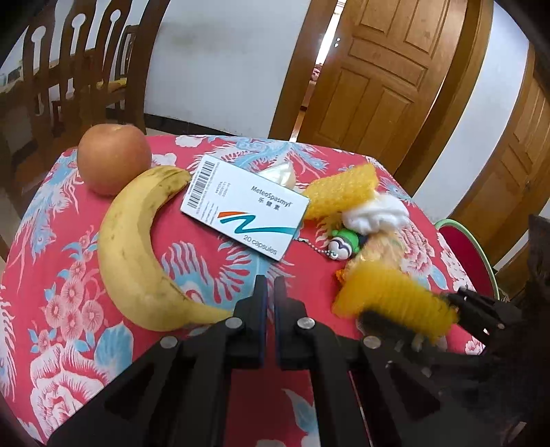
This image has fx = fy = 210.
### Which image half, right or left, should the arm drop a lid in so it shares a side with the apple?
Left.

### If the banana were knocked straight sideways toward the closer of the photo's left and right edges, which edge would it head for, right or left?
Left.

